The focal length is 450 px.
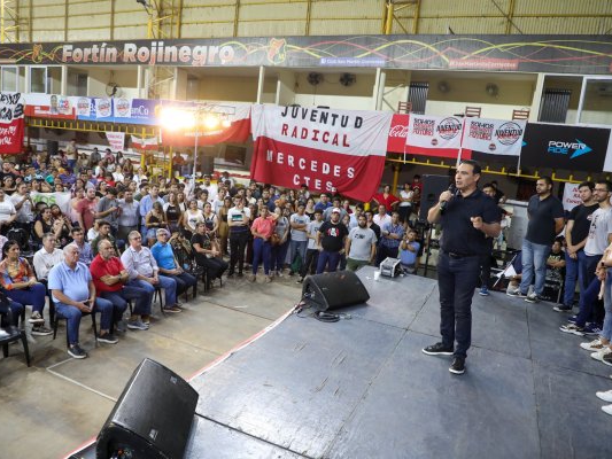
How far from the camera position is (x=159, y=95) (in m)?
17.5

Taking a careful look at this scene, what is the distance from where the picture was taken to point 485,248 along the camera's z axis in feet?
11.9

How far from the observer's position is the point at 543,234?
18.7ft

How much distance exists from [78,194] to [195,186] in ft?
12.3

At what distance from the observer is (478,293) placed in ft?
20.3

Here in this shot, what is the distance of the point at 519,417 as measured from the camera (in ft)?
10.5

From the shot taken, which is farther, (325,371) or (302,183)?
(302,183)

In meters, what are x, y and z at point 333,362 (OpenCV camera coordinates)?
(0.23, 1.12, 3.78)

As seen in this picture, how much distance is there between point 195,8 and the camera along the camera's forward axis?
733 inches

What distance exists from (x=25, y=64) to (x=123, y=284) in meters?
18.8

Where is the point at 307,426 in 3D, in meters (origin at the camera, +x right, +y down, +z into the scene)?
(0.01, 1.27, 2.88)

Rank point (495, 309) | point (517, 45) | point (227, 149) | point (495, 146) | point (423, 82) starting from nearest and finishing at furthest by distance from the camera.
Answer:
point (495, 309) < point (495, 146) < point (517, 45) < point (423, 82) < point (227, 149)

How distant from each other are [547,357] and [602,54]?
9.85m

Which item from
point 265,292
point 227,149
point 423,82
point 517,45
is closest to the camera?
point 265,292

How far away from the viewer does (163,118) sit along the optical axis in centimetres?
1338

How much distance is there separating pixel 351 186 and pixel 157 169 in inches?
346

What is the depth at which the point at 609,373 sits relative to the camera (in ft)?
13.2

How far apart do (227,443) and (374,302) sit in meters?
3.11

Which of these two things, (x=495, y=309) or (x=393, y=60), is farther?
(x=393, y=60)

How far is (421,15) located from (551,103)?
5161 mm

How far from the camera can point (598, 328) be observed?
4998 mm

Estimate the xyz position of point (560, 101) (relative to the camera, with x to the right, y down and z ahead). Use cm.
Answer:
(732, -368, 1297)
